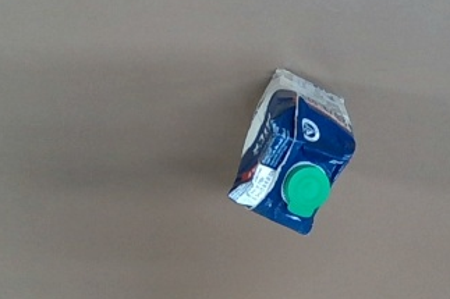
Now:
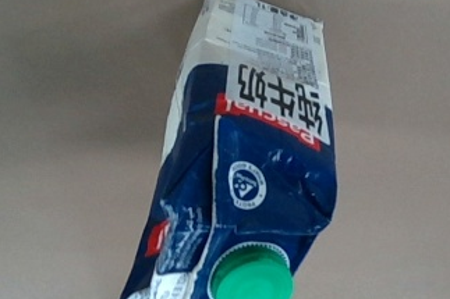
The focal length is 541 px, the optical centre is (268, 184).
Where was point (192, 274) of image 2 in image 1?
[277, 171]
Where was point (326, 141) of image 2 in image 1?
[349, 130]
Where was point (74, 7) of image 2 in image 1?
[189, 73]
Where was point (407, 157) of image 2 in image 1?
[395, 203]
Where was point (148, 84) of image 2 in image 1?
[225, 129]
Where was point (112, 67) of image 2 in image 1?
[203, 115]
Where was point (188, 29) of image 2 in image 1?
[258, 95]
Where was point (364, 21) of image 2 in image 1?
[370, 101]
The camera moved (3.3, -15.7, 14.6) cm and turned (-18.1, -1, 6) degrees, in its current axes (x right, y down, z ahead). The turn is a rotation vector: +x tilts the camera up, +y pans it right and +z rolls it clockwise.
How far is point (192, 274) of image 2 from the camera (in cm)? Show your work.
In image 1: (277, 171)
Lens distortion: small
With the camera's turn undone = (277, 171) rotated by (18.1, 1, -6) degrees = (276, -9)
Shift in y = -9 - 274 = -283 px
Pixels from centre = -9 - 184 = -193 px
Depth = (focal length * move down - pixels from centre * move ahead) / shift = (541 * (-15.7) - (-193) * 14.6) / (-283) = (-8493.7 - (-2817.8)) / (-283) = -5675.9 / (-283) = 20.1 cm
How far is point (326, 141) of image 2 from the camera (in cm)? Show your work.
In image 1: (349, 130)
Lens distortion: small
With the camera's turn undone = (349, 130) rotated by (18.1, 1, -6) degrees = (350, -65)
Shift in y = -65 - 141 = -206 px
Pixels from centre = -65 - 184 = -249 px
Depth = (focal length * move down - pixels from centre * move ahead) / shift = (541 * (-15.7) - (-249) * 14.6) / (-206) = (-8493.7 - (-3635.4)) / (-206) = -4858.3 / (-206) = 23.6 cm
